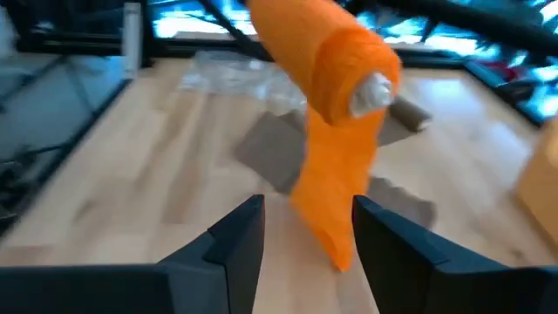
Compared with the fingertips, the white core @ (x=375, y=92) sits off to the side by 0.020m to the right.
